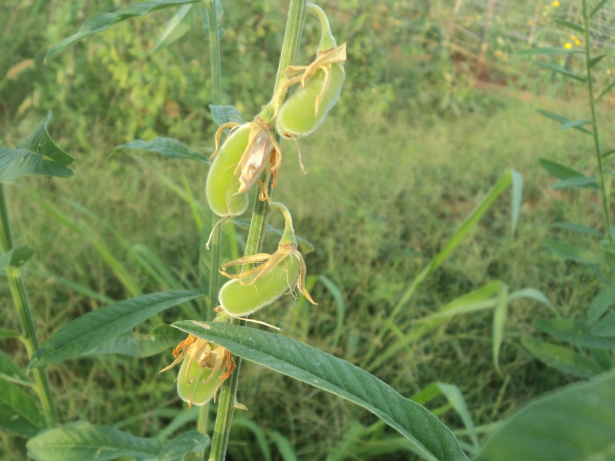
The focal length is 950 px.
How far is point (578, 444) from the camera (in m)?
0.19
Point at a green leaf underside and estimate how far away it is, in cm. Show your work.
Location: (338, 384)
Edges: (174, 322), (465, 457)
Size in pixels = sqrt((465 - 174)^2 + (457 - 322)^2) = 321 px
Real size ≈ 9.9 cm
Depth = focal length * real size / size in pixels = 950 * 9.9 / 321 = 29.3 cm
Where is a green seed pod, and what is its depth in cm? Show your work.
Location: (226, 176)
Edges: (222, 216), (236, 129)
Size in pixels = sqrt((236 - 222)^2 + (216 - 129)^2) = 88 px
Real size ≈ 2.9 cm
Depth = focal length * real size / size in pixels = 950 * 2.9 / 88 = 31.3 cm
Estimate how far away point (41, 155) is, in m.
0.39
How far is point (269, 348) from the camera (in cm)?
28.8
